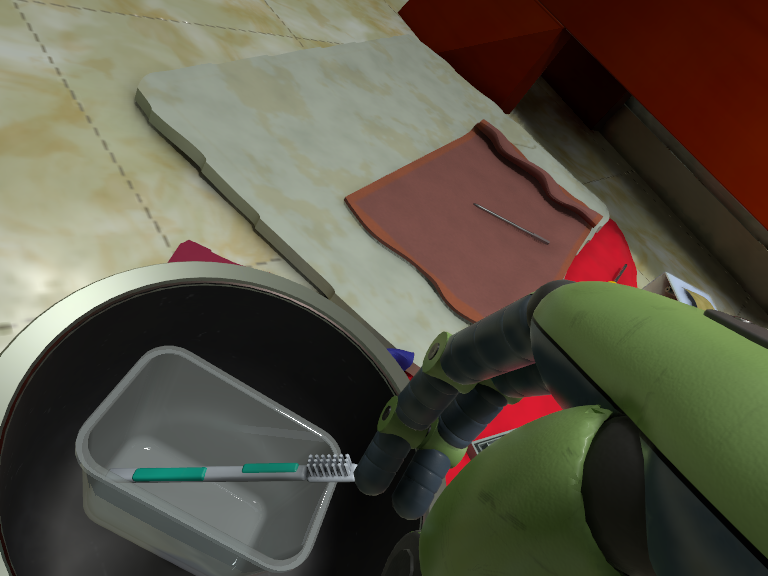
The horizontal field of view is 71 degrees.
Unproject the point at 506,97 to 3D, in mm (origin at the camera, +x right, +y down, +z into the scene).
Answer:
(252, -393, 1103)

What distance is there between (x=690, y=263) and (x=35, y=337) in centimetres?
123.5

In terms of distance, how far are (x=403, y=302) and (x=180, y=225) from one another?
0.774ft

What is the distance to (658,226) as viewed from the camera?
1206 mm

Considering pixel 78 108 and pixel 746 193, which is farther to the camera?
pixel 746 193

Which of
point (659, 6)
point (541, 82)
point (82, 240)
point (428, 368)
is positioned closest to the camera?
point (428, 368)

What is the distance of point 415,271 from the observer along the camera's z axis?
623mm

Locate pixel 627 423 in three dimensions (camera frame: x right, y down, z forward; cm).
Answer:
(3.5, 2.0, 7.7)

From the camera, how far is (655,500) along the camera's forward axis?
0.065 meters

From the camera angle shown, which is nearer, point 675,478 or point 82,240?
point 675,478

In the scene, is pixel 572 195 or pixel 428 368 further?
pixel 572 195

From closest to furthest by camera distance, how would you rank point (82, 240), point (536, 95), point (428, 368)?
point (428, 368) < point (82, 240) < point (536, 95)

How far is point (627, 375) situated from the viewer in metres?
0.080

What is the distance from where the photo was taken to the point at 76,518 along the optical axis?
1.043 feet

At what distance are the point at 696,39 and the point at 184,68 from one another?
774 millimetres

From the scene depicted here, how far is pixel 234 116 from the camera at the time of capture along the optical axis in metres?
0.629

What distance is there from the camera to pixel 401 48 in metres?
1.023

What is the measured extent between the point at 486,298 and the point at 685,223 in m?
0.921

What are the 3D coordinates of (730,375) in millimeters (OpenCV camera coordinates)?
(44, 11, 68)

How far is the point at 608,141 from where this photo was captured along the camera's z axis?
56.21 inches

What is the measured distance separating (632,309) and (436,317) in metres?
0.497

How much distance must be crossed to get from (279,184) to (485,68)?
694 mm

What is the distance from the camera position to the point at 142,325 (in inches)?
12.45
